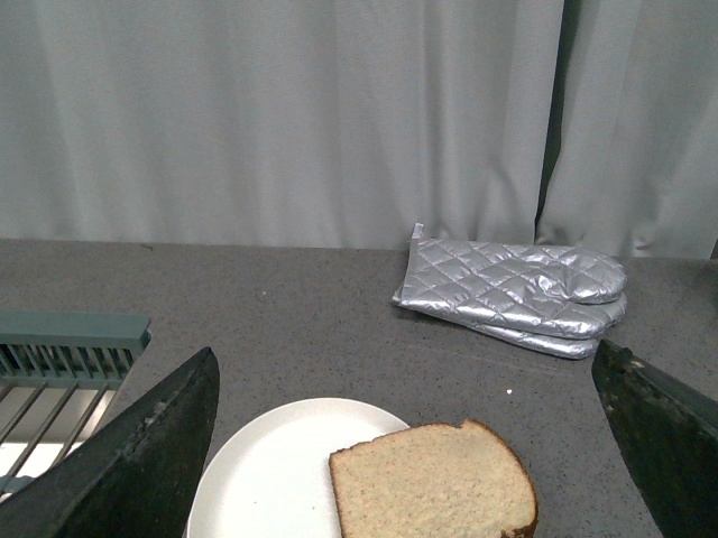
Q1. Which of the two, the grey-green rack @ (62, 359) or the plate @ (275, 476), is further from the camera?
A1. The grey-green rack.

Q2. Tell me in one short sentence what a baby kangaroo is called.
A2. A baby kangaroo is called a joey.

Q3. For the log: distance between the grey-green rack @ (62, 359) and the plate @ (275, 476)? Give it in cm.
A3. 31.2 cm.

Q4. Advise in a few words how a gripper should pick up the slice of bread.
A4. Pinch gently, without squashing it

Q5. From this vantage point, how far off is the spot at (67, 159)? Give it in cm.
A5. 57.2 cm.

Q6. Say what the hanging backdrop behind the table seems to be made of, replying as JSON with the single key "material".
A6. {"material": "fabric"}

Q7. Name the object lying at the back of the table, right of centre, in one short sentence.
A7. It is a quilted silver oven mitt.

